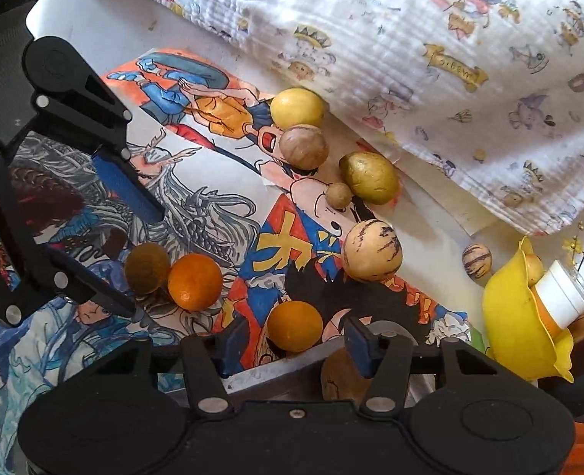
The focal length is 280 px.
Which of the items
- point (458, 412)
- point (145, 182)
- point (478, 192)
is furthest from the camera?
point (478, 192)

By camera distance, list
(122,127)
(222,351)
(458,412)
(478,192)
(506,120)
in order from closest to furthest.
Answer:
(458,412) < (222,351) < (122,127) < (506,120) < (478,192)

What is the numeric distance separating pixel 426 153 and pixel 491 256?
18.9cm

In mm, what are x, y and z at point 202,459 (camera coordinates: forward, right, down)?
(36, -16, 38)

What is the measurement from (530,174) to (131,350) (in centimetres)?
40.6

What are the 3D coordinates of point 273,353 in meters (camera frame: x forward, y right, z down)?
(0.174, -0.012, 0.074)

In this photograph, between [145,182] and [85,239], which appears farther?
[145,182]

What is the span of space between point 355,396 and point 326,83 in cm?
28.5

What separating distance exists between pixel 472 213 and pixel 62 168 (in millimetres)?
473

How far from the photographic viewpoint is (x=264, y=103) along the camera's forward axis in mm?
329

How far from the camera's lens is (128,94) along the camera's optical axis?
222mm

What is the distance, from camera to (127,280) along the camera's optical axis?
0.467 ft

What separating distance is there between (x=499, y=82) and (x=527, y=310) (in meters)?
0.25

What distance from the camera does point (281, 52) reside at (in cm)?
25.2

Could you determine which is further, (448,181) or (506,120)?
(448,181)

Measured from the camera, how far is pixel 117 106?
0.438 feet

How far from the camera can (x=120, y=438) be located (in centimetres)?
3.6

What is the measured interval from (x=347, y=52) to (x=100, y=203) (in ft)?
0.81

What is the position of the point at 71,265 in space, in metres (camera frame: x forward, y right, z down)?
(0.094, -0.093, 0.010)

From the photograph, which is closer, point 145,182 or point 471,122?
point 145,182

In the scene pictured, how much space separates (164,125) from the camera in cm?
23.4

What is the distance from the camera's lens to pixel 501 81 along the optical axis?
0.19m

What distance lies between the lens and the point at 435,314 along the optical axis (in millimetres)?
275
